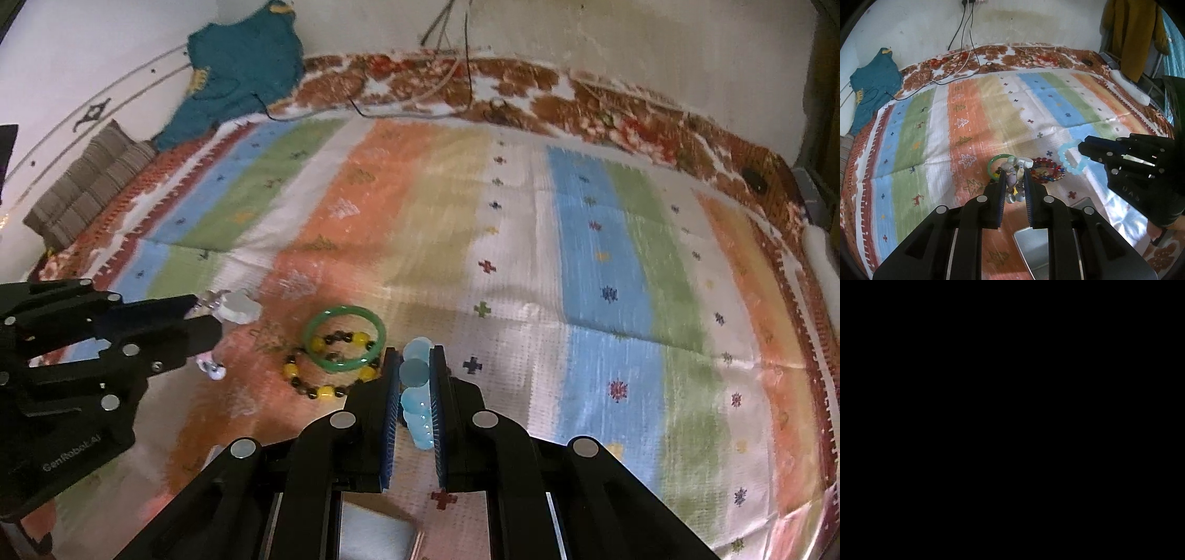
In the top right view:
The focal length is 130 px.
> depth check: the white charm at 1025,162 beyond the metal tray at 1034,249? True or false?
False
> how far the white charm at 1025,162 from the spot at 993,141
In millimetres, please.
~212 millimetres
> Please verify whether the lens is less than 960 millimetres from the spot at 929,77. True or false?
True
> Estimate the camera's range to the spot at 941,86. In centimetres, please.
About 47.8 centimetres.
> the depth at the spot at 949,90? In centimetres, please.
It's roughly 45.8 centimetres from the lens.
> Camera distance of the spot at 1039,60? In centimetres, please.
Close to 70.4 centimetres.
